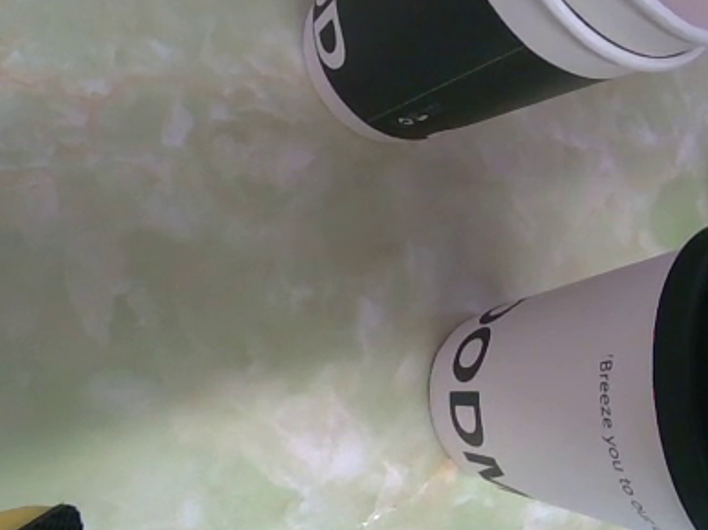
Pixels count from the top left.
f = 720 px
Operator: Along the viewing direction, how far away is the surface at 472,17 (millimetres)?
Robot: 170
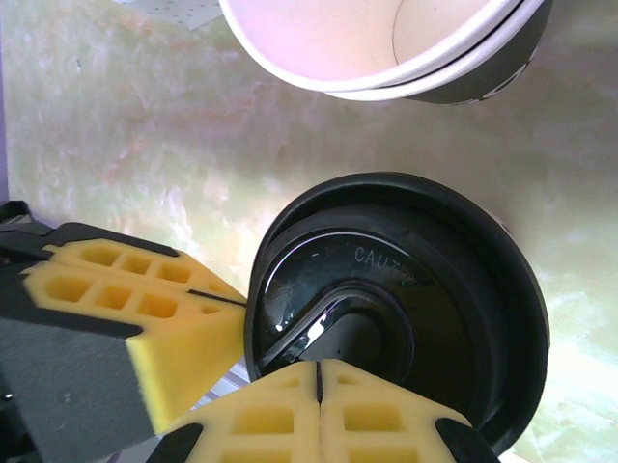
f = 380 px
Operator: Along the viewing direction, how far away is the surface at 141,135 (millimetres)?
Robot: 332
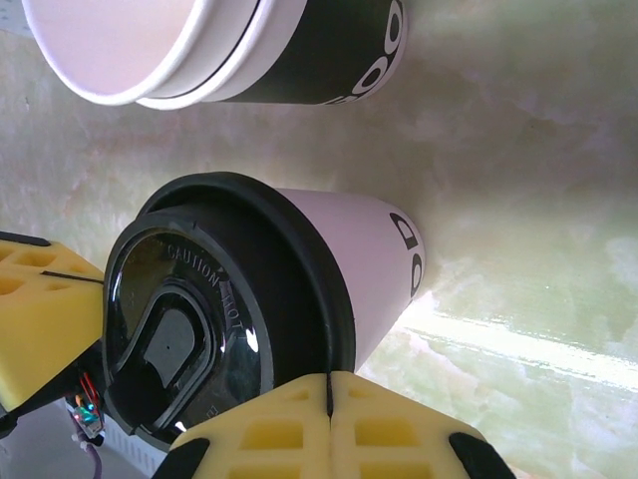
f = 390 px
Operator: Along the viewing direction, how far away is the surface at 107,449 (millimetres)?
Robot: 417
